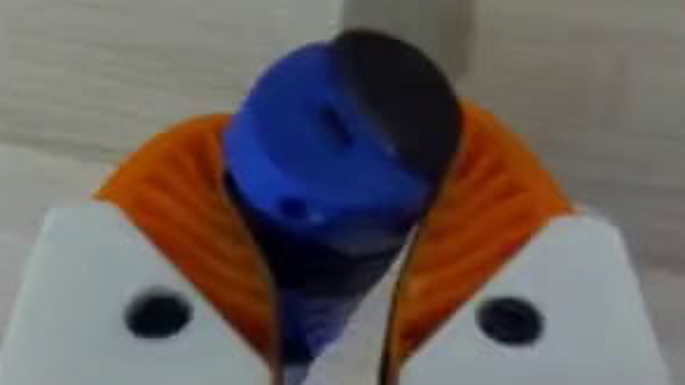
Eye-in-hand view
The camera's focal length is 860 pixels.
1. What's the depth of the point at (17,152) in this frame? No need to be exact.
32 cm
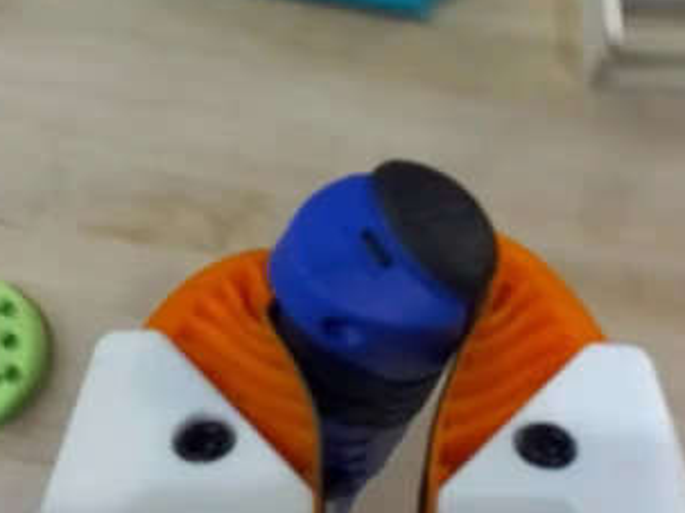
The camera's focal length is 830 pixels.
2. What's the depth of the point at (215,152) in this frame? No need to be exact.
53 cm
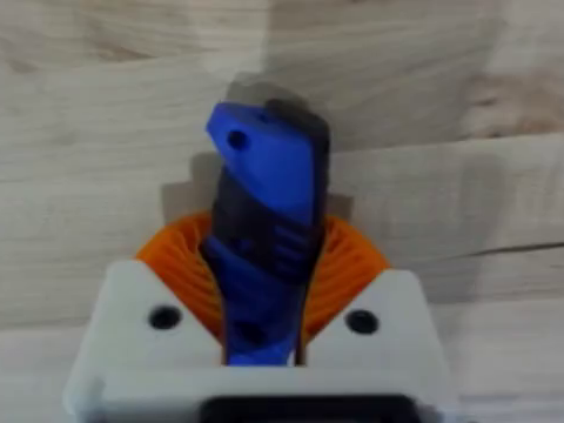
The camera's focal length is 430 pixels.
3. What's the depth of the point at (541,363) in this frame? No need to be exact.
26 cm
